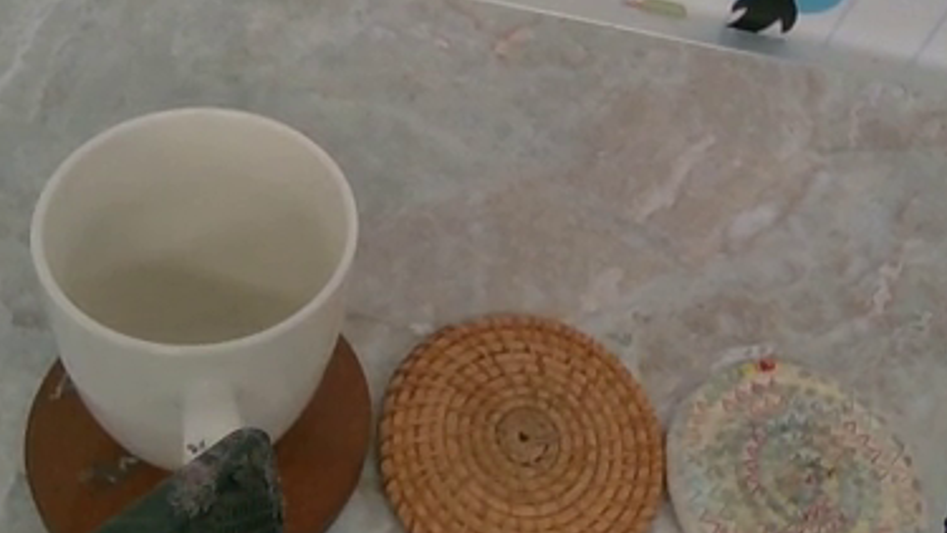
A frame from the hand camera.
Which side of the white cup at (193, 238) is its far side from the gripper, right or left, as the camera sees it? Left.
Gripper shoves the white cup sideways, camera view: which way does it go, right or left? Left.
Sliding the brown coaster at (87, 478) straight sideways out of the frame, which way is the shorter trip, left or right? Left.
